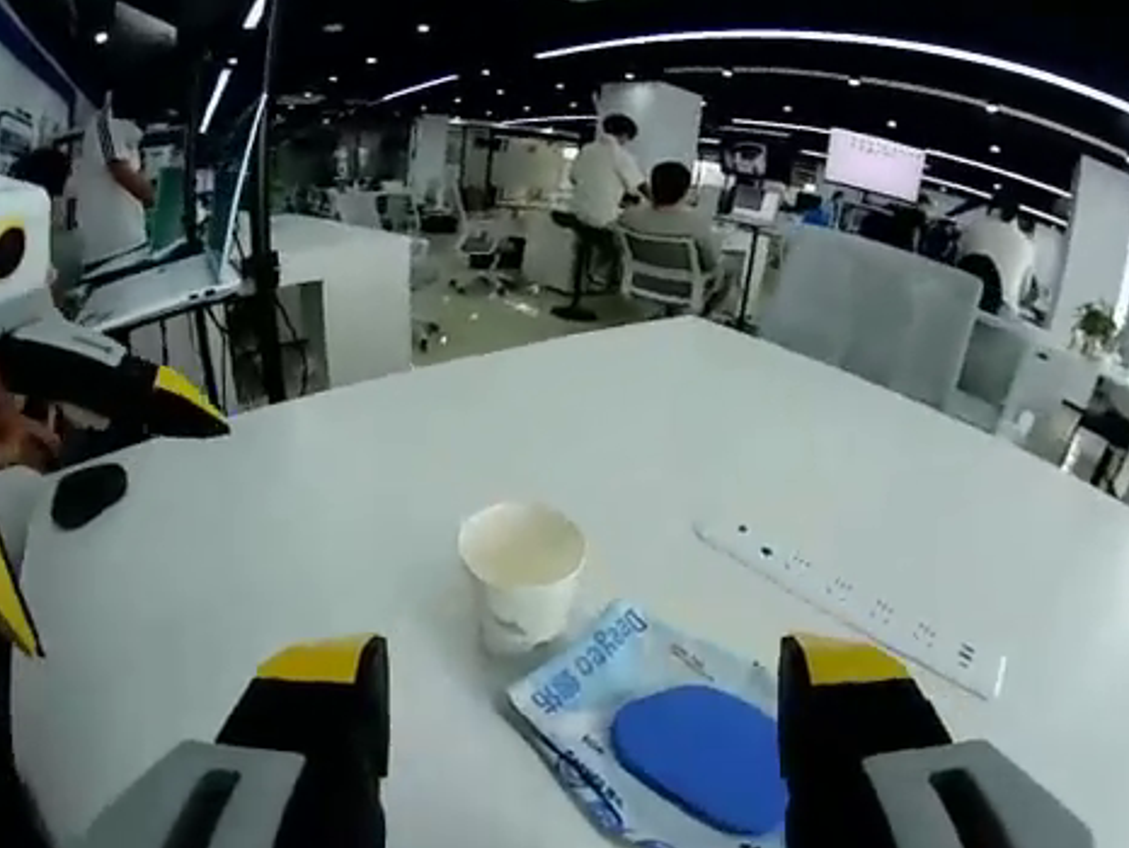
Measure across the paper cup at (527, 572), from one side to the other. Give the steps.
True size ≈ 6.2 cm
Edge pixels: (476, 587), (586, 557)
Size in pixels = √((586 - 476)² + (587 - 557)²) = 114 px
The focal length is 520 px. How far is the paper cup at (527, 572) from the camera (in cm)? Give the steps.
Distance = focal length · true size / size in pixels = 520 · 6.2 / 114 = 28.3 cm
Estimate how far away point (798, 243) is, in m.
1.05
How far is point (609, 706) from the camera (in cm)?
26.0
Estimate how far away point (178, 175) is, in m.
1.09
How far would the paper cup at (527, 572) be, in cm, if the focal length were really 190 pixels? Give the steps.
Distance = focal length · true size / size in pixels = 190 · 6.2 / 114 = 10.3 cm
